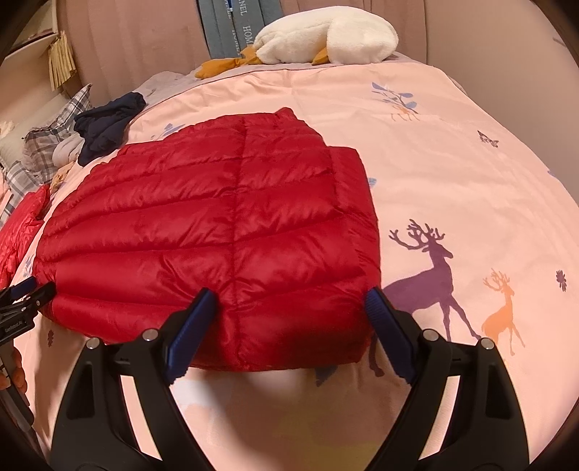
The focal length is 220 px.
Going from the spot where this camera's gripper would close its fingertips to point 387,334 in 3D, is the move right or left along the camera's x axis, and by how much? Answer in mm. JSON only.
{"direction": "right", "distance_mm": 42}

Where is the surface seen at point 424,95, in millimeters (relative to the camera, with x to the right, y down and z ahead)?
(353, -353, 425)

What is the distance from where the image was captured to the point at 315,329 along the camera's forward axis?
0.106m

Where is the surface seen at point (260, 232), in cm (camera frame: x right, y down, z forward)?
(-1.7, 0.1, 13.2)

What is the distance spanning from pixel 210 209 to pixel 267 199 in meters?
0.038

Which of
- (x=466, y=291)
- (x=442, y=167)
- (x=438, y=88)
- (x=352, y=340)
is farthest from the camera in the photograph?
(x=438, y=88)

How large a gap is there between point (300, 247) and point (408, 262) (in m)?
0.095

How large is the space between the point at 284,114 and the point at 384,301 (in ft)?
0.834

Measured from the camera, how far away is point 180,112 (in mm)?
542

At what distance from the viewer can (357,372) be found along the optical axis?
0.114 metres

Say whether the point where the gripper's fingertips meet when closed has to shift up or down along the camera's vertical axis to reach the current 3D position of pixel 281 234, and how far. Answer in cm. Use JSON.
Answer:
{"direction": "up", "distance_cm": 3.4}

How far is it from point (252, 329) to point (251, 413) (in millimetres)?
65

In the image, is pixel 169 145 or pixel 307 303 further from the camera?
pixel 169 145

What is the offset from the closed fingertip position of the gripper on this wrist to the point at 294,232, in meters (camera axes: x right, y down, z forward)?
(0.001, -0.036, 0.002)

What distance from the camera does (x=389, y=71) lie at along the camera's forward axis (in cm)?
47.6

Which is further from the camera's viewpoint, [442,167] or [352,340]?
[442,167]

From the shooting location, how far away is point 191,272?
4.64 inches

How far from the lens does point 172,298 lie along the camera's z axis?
0.113m

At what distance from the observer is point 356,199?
15.3 centimetres

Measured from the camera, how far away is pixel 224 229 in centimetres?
13.3

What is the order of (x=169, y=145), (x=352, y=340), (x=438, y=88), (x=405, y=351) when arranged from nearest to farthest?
(x=405, y=351) → (x=352, y=340) → (x=169, y=145) → (x=438, y=88)

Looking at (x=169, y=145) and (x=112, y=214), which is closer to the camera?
(x=112, y=214)

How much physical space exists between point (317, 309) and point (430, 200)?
0.568ft

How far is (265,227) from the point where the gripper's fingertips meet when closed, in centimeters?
4.2

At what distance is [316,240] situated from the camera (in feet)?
0.415

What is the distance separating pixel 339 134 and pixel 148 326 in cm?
32.7

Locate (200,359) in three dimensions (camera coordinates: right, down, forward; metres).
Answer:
(-0.051, 0.074, 0.106)
